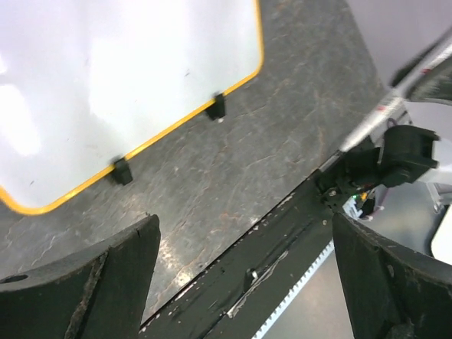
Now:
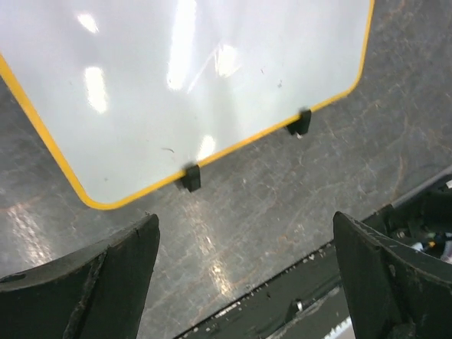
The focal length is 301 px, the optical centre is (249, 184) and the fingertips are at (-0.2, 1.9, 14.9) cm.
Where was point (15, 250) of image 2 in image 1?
out of view
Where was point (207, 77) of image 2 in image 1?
[115, 74]
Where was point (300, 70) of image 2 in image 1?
[204, 58]
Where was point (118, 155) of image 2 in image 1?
[40, 157]
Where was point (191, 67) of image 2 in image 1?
[97, 66]
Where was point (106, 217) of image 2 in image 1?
[42, 224]
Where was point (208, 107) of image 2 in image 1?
[122, 102]
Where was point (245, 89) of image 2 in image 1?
[154, 81]
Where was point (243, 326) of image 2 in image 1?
[204, 303]
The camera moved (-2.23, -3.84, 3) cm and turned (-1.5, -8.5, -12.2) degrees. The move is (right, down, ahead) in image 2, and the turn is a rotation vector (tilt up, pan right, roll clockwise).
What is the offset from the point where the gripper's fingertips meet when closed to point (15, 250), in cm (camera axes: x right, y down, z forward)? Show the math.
Match in image 1: out of view, so can't triangulate
Depth ≈ 24.9 cm
Right of the camera ≈ -19.6 cm
Down from the camera ≈ 5.6 cm
From the fingertips = (right, down, depth) - fingertips = (-19.6, 5.6, 24.9) - (-0.2, 1.9, 14.9) = (-19.4, 3.7, 10.0) cm
Is that point where the fingertips would close? no
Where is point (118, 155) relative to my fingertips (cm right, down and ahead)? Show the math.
Match in image 1: (40, 157)
Lens distortion: small
Without the rotation = (40, 157) rotated by (1.5, 8.5, 12.2) degrees = (109, 116)
Disparity in y = 116 - 155 = -39 px
Pixels from centre = 116 - 184 = -68 px
Depth = (focal length · move down - pixels from centre · move ahead) / disparity = (301 · (-3.84) - (-68) · 3) / (-39) = (-1155.84 - (-204)) / (-39) = -951.84 / (-39) = 24.4 cm
Right of the camera = (x - centre x) · depth / focal length = (118 - 249) · 24.4 / 301 = -10.6 cm
Down from the camera = (y - centre y) · depth / focal length = (155 - 184) · 24.4 / 301 = -2.4 cm
From the fingertips = (right, down, depth) - fingertips = (-10.6, -2.4, 24.4) - (-0.2, 1.9, 14.9) = (-10.4, -4.3, 9.5) cm
Is that point where the fingertips would close? no
